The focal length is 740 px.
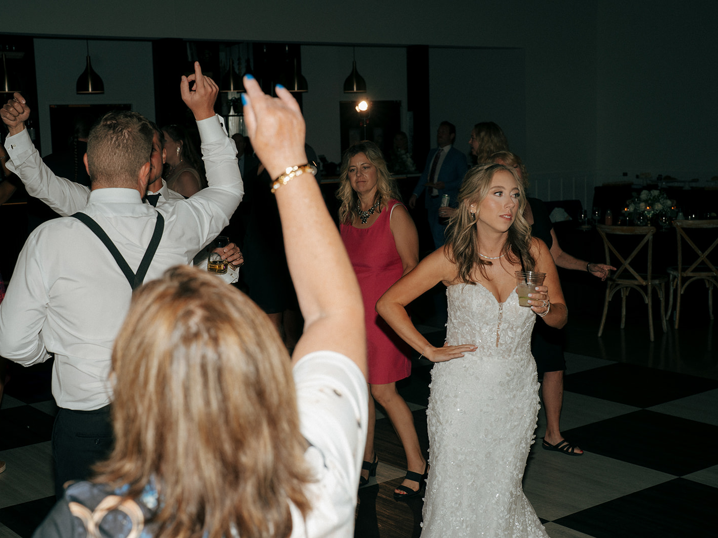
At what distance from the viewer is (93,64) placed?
38.7ft

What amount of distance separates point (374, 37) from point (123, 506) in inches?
382

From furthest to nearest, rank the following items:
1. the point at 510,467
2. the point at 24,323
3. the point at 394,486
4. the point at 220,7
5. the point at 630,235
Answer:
1. the point at 220,7
2. the point at 630,235
3. the point at 394,486
4. the point at 510,467
5. the point at 24,323

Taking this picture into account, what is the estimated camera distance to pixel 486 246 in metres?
2.88

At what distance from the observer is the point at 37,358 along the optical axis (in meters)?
1.97

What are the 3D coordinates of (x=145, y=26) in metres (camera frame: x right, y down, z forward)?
(-2.38, -2.70, 8.21)

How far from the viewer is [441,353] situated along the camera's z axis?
2712 mm

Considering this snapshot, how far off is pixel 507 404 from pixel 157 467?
2.09 metres

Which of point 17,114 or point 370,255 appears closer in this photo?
point 17,114

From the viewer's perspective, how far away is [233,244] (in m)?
2.63

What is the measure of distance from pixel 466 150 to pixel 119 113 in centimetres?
1153

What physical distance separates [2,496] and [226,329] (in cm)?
319

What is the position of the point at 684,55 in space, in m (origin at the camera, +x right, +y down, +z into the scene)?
(4.90, -3.21, 11.22)

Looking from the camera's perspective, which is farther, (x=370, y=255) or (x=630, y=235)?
(x=630, y=235)

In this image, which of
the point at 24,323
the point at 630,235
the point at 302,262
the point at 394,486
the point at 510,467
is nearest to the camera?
the point at 302,262

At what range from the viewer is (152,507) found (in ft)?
2.60

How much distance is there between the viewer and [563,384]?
5.04 m

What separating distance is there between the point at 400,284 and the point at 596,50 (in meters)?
10.6

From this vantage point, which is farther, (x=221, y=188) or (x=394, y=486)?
(x=394, y=486)

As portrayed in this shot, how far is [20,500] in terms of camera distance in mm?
3380

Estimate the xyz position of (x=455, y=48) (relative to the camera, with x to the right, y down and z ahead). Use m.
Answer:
(1.55, -3.56, 11.99)

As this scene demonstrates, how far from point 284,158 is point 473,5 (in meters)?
10.5

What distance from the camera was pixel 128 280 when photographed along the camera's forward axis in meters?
1.89
